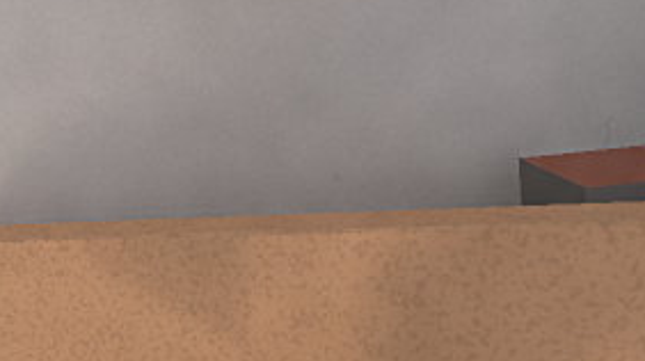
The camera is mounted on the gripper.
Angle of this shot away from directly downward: 8°
